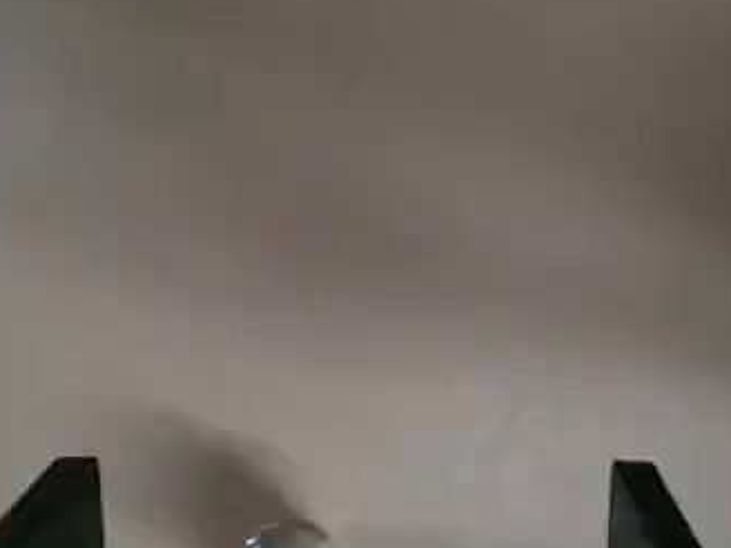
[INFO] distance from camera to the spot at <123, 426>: 19.8 inches
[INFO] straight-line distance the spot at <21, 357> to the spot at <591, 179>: 13.4 inches
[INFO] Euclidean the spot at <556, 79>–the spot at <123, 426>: 12.5 inches
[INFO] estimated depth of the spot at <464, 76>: 19.3 inches
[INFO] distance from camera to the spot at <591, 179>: 19.5 inches
